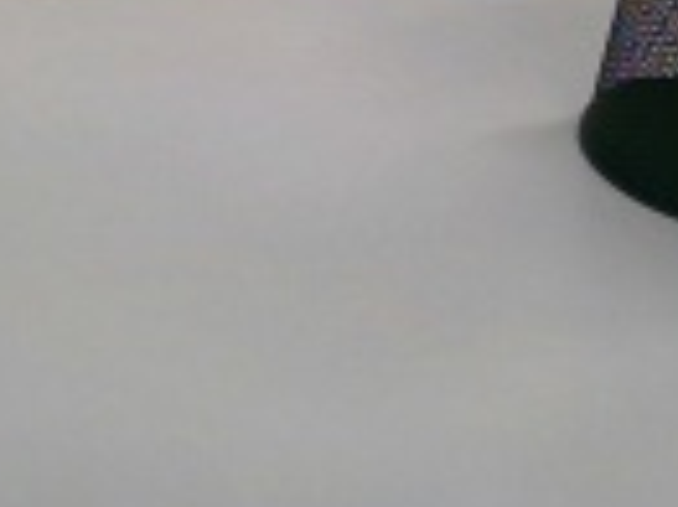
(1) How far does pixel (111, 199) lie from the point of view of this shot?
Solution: The camera sees pixel (111, 199) at a depth of 29.0 cm.
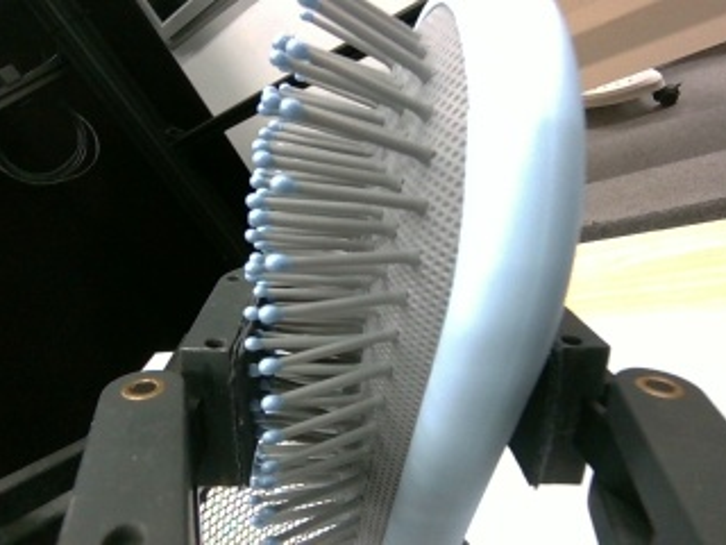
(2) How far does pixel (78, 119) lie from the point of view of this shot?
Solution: The camera sees pixel (78, 119) at a depth of 125.1 cm.
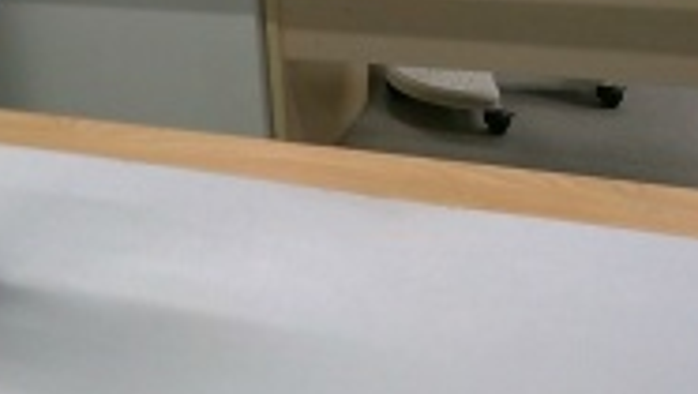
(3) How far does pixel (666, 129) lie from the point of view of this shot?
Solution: The camera sees pixel (666, 129) at a depth of 198.0 cm.
